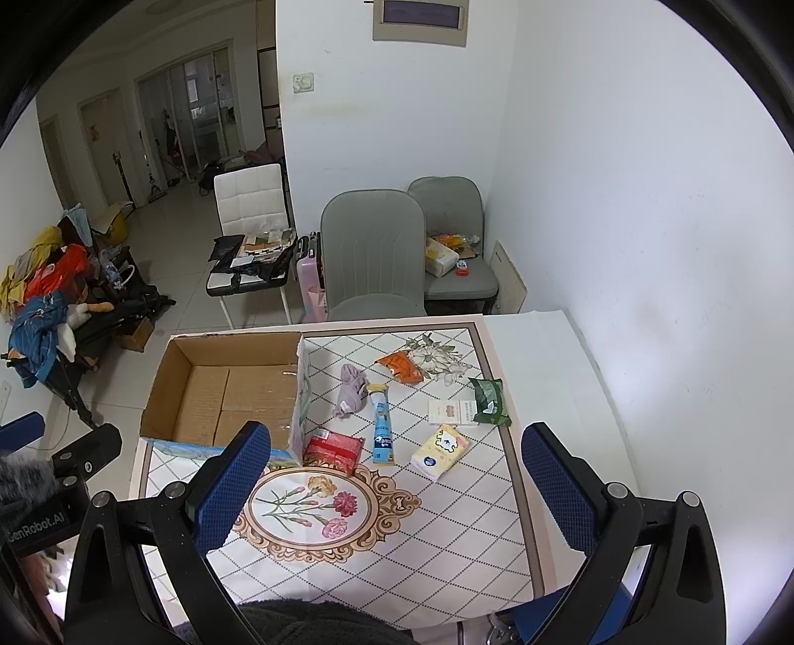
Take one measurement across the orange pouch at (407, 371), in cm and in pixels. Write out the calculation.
Real span ≈ 8.8 cm
Edges: (388, 355), (419, 382)
Span in the image = √((419 - 388)² + (382 - 355)²) = 41 px
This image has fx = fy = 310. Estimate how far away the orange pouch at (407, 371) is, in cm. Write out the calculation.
Distance from the camera = focal length · real span / span in the image = 310 · 8.8 / 41 = 66.5 cm
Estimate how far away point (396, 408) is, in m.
0.615
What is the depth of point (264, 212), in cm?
143.0
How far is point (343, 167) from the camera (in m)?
1.241
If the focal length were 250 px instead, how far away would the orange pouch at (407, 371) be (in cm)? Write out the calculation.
Distance from the camera = focal length · real span / span in the image = 250 · 8.8 / 41 = 53.7 cm
